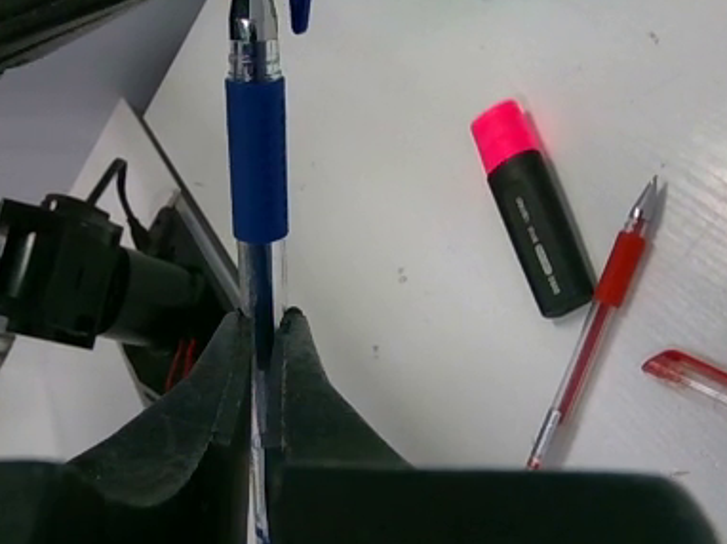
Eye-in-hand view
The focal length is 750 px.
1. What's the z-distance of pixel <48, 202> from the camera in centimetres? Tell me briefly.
Depth: 43.8 cm.
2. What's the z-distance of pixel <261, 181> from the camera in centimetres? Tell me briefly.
Depth: 12.8 cm.
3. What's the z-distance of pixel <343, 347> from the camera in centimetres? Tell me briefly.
Depth: 41.1 cm.
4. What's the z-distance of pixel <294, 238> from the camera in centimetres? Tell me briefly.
Depth: 46.6 cm.
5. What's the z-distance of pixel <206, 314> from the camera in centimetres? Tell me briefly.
Depth: 49.9 cm.
